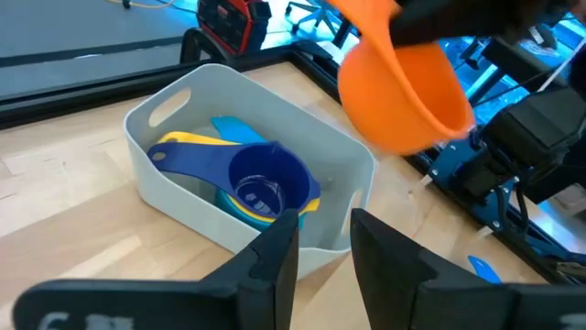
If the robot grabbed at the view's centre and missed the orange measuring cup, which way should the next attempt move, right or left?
Right.
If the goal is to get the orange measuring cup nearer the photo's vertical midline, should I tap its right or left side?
Right.
